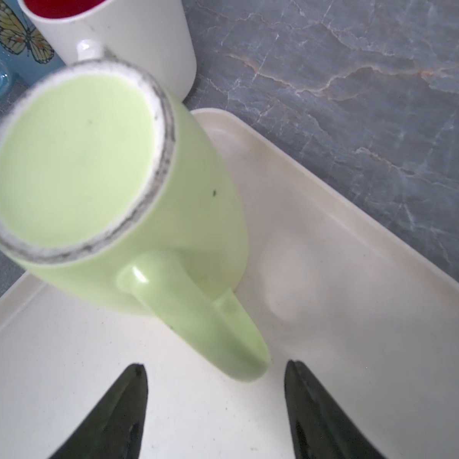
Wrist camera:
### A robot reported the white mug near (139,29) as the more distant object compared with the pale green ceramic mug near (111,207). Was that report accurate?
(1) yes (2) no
(1) yes

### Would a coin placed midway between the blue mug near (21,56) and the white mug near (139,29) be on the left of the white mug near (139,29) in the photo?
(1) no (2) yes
(2) yes

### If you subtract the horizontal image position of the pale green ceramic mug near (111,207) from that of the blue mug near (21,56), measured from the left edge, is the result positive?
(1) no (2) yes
(1) no

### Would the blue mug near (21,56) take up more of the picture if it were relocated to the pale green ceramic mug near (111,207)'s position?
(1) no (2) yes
(2) yes

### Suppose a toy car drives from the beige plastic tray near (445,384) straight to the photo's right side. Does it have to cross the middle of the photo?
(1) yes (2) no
(2) no

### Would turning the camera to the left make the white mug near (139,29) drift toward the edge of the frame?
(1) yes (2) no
(2) no

